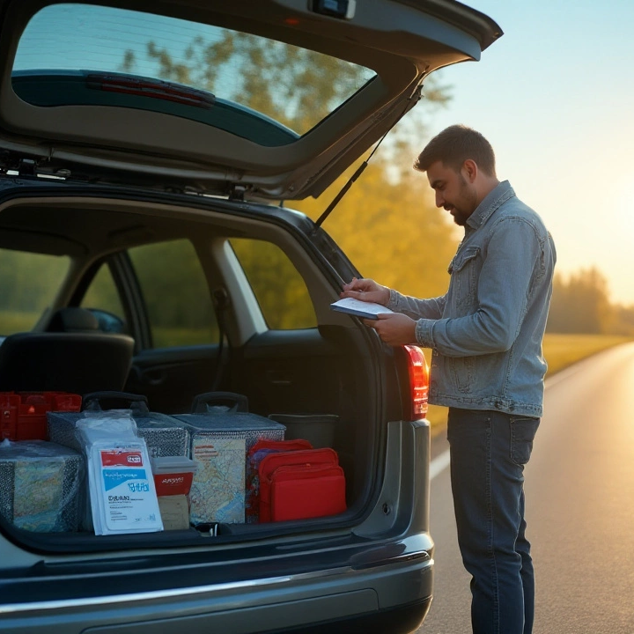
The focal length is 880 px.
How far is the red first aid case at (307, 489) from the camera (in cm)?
314.3
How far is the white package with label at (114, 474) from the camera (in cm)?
277.0
